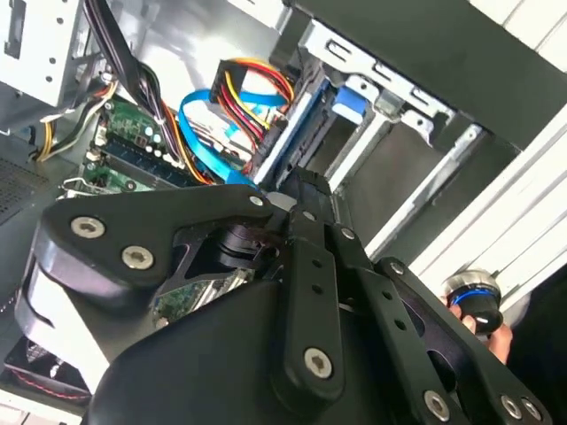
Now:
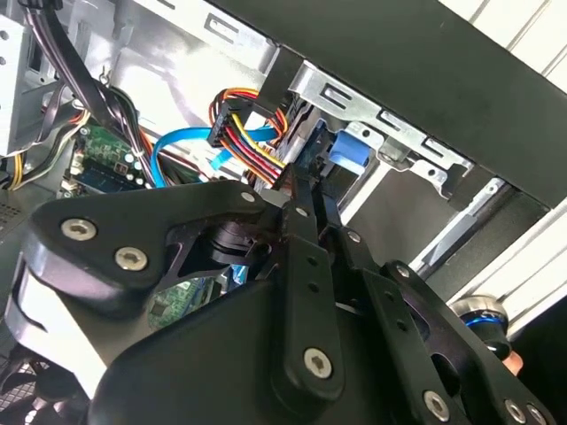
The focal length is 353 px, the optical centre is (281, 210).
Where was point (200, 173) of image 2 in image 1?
[215, 142]
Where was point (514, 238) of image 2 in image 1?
[491, 179]
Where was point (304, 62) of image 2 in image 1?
[312, 20]
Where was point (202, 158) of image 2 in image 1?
[217, 127]
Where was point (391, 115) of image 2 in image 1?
[384, 67]
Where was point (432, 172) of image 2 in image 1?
[420, 122]
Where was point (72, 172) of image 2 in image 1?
[96, 143]
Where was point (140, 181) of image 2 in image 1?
[158, 154]
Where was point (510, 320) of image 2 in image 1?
[503, 296]
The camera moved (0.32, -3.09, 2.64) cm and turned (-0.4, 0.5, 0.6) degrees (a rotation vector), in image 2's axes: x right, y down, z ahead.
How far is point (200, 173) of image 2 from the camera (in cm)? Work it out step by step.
Match in image 1: (215, 142)
Lens distortion: small
With the camera's turn undone = (215, 142) rotated by (0.4, -0.5, -0.6) degrees = (211, 140)
Parallax in y = 140 − 173 = -33 px
Pixels from centre = 140 − 210 = -70 px
Depth = (focal length × move down − pixels from centre × move ahead) / parallax = (353 × (-3.09) − (-70) × 2.64) / (-33) = (-1090.77 − (-184.8)) / (-33) = -905.97 / (-33) = 27.5 cm
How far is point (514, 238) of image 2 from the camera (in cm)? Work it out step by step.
Match in image 1: (491, 179)
Lens distortion: small
With the camera's turn undone = (491, 179) rotated by (0.4, -0.5, -0.6) degrees = (487, 175)
Parallax in y = 175 − 238 = -63 px
Pixels from centre = 175 − 210 = -35 px
Depth = (focal length × move down − pixels from centre × move ahead) / parallax = (353 × (-3.09) − (-35) × 2.64) / (-63) = (-1090.77 − (-92.4)) / (-63) = -998.37 / (-63) = 15.8 cm
